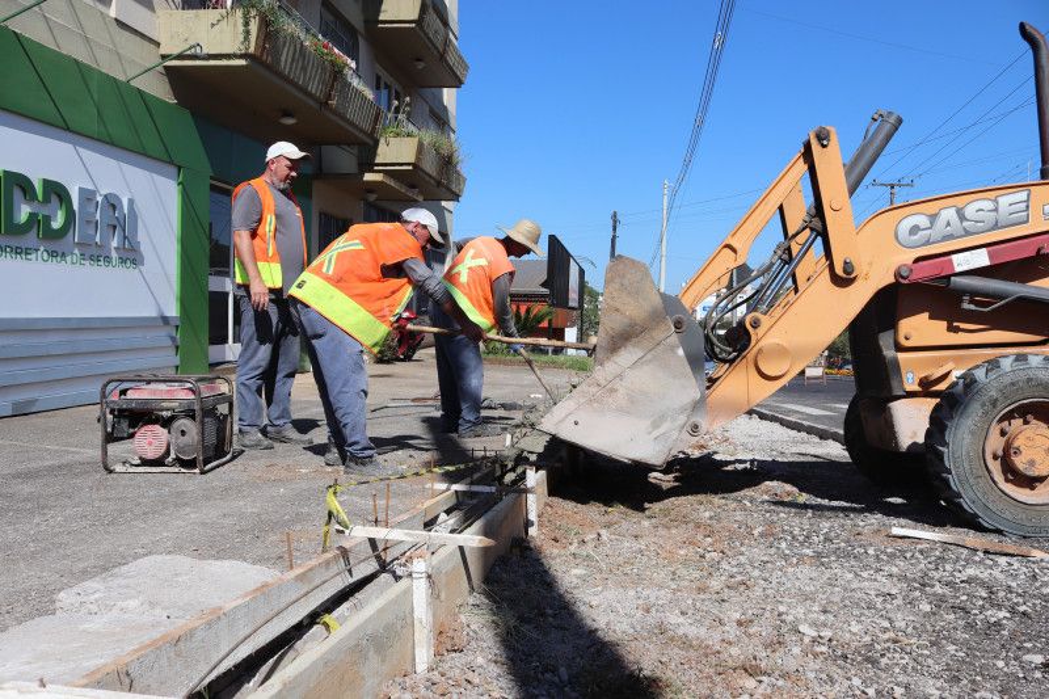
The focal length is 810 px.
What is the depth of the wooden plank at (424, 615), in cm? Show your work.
Endpoints: (420, 555), (425, 671)
True size: about 37.3 cm
Apparent size = sqrt((425 - 420)^2 + (671 - 555)^2) = 116 px
Distance = focal length * true size / apparent size = 810 * 37.3 / 116 = 260.5 cm
